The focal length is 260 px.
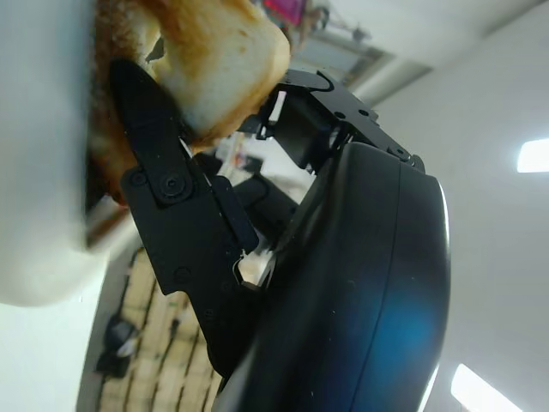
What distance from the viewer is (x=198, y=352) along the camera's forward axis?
2.885m

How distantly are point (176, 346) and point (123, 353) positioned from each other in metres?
0.537

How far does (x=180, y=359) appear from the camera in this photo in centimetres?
284.2

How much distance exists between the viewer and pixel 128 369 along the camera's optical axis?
2725 mm

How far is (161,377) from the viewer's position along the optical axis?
9.217 feet

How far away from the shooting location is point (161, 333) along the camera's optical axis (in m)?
2.763

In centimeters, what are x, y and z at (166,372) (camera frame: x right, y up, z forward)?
(-110.0, -185.2, 281.6)

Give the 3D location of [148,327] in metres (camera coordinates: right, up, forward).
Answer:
(-1.251, -1.315, 2.723)

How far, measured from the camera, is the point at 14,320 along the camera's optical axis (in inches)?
11.76

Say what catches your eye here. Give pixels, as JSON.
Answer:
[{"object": "toast", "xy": [206, 51]}]

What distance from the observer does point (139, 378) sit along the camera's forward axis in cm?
276.3

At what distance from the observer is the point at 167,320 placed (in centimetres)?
276.6

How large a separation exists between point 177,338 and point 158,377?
471mm

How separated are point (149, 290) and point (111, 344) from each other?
2.262ft
